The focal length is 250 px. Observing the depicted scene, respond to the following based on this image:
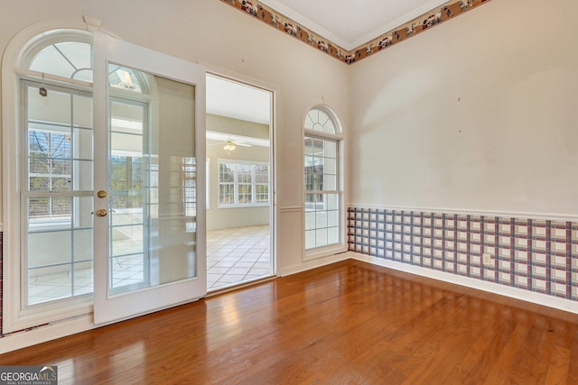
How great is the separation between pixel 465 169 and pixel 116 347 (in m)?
3.59

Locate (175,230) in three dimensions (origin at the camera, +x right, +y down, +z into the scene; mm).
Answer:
(-1072, 359, 2375)

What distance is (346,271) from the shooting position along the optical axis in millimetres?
3334

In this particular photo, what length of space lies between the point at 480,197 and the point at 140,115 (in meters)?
3.50

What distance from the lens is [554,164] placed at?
7.52 ft

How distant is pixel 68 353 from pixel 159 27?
263cm

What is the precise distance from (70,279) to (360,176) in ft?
11.5

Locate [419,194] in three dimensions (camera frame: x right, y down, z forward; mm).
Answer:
(1665, 23, 3203)

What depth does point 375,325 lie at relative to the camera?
6.53 ft

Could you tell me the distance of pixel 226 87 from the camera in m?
4.56

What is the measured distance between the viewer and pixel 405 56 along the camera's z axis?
3.29 m

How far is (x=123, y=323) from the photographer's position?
2.03 metres

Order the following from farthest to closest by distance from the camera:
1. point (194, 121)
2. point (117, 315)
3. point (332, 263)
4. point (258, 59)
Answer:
point (332, 263) → point (258, 59) → point (194, 121) → point (117, 315)

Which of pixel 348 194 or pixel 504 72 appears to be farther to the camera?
pixel 348 194

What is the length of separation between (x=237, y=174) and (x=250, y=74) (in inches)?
186

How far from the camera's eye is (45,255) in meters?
1.89

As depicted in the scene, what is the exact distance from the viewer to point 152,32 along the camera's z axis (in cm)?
222

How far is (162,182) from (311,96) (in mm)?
2230

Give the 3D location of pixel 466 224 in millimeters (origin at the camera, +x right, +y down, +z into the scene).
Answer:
(1988, 364, 2812)

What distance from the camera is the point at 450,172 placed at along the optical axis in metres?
2.93

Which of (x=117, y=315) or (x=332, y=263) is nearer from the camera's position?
(x=117, y=315)

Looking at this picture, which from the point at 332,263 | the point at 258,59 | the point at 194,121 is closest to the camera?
the point at 194,121

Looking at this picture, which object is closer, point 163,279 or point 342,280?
point 163,279
